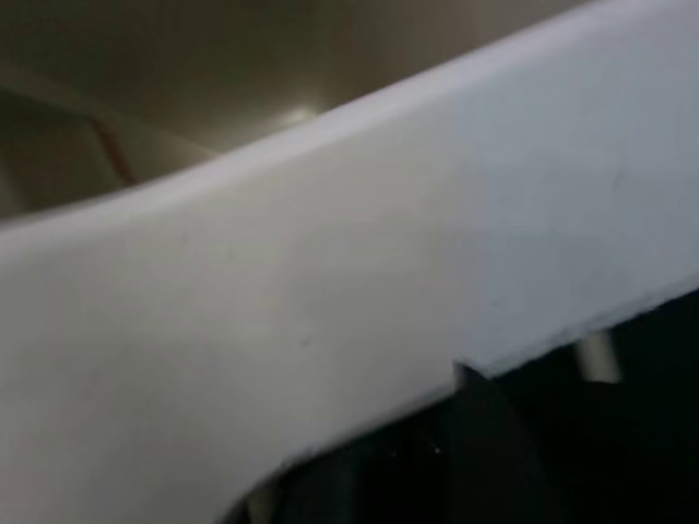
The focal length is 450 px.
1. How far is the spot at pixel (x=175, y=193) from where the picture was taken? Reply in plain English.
About 0.077 meters.
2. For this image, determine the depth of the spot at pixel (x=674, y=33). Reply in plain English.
The spot at pixel (x=674, y=33) sits about 0.079 meters away.
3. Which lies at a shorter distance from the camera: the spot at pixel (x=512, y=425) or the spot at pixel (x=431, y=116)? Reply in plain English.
The spot at pixel (x=512, y=425) is in front.
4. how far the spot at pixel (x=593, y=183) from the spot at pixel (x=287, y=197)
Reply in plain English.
Around 0.057 meters, point to point.
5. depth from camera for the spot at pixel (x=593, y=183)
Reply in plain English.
It's 0.082 meters away.
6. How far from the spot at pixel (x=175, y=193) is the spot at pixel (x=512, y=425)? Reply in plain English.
Around 0.066 meters.
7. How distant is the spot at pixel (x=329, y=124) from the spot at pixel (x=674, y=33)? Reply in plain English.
That's roughly 0.064 meters.
